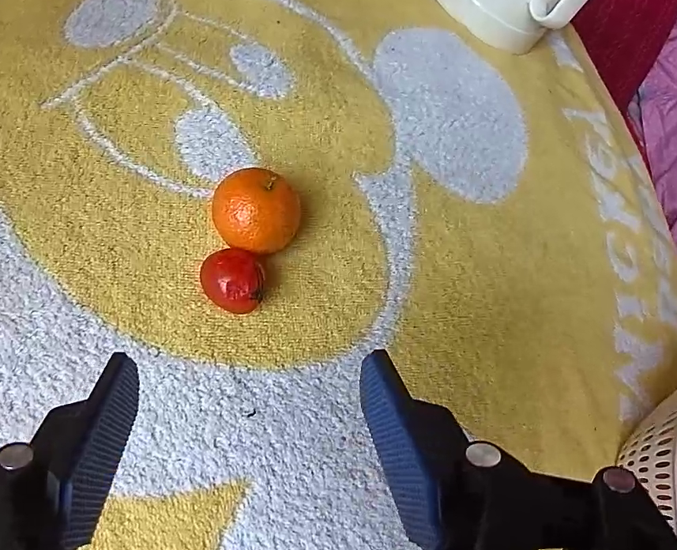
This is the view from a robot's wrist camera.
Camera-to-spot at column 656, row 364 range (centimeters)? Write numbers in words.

Thirty-four centimetres.

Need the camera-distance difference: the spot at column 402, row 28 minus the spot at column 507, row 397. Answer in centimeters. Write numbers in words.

Eight centimetres.

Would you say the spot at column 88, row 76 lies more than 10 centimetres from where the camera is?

Yes.

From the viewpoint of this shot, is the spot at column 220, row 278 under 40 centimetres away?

Yes.

